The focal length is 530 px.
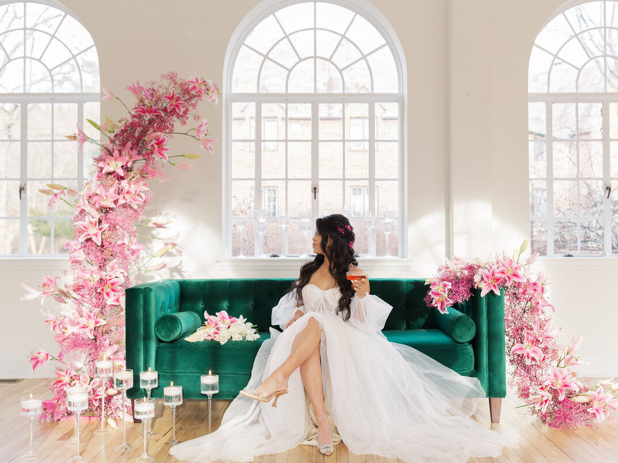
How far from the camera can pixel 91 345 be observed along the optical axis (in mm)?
3288

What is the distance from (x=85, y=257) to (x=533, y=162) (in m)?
3.60

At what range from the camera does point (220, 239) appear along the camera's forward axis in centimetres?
423

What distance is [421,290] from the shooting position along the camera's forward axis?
3822 mm

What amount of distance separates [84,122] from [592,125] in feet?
14.3

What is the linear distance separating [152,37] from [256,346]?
8.80ft

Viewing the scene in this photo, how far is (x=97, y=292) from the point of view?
3.30 meters

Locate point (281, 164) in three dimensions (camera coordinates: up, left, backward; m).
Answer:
(0.57, 0.23, -4.52)

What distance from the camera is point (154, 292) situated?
330cm

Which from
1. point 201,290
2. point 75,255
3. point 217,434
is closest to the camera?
point 217,434

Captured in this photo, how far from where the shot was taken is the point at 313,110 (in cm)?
452

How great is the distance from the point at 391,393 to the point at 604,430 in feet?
4.20

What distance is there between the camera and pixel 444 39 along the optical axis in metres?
4.25

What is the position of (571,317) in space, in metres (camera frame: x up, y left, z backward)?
(-0.70, -2.14, -4.28)

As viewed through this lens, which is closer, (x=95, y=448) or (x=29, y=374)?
(x=95, y=448)

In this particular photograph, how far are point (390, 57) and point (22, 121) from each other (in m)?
3.19

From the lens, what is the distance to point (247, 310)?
3849 millimetres

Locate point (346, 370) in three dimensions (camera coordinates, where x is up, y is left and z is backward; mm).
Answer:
(-743, -201, -2831)

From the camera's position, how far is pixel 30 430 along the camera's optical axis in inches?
101

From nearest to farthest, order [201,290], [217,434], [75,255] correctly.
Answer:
1. [217,434]
2. [75,255]
3. [201,290]

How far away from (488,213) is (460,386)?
5.28 ft

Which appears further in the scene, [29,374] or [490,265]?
[29,374]
